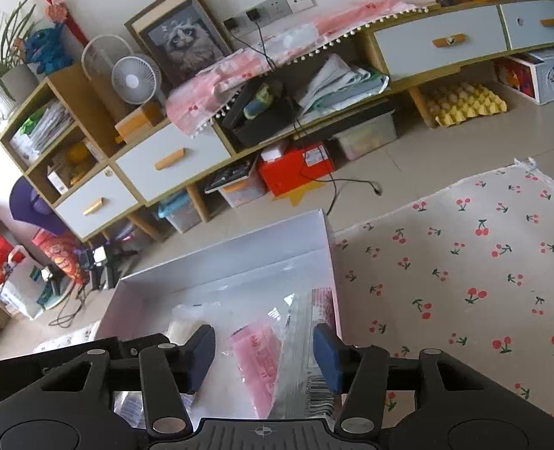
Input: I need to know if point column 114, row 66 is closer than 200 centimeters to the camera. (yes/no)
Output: Yes.
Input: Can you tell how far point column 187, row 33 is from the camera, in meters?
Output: The camera is 0.972 meters from point column 187, row 33.
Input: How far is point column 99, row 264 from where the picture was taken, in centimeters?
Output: 115.0 centimeters from the camera.
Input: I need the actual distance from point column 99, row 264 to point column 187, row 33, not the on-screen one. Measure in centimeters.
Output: They're about 95.1 centimeters apart.
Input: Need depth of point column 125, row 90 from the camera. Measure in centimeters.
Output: I'd say 96.3 centimeters.
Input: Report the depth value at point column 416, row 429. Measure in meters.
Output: Close to 0.049 meters.
